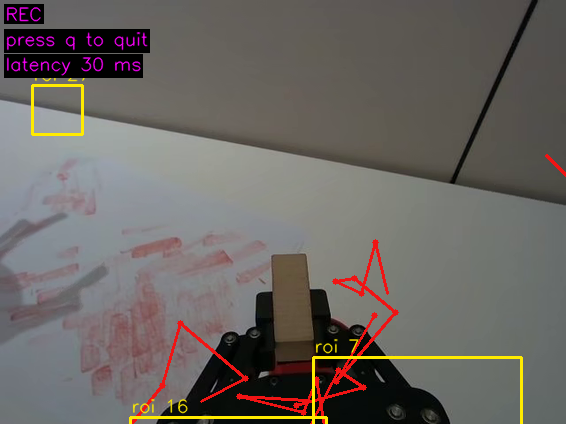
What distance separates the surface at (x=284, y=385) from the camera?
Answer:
11.0 cm, roughly.
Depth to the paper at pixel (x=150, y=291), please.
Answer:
It's about 28.0 cm away.
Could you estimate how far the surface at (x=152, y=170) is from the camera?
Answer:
37.1 cm.
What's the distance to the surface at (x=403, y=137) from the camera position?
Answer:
33.1 cm from the camera.
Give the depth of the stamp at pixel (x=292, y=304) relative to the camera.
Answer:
The depth is 16.3 cm.
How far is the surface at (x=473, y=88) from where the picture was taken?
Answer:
About 27.9 cm.
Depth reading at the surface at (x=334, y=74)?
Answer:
It's roughly 31.5 cm from the lens.
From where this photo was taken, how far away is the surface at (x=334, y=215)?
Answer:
About 32.4 cm from the camera.
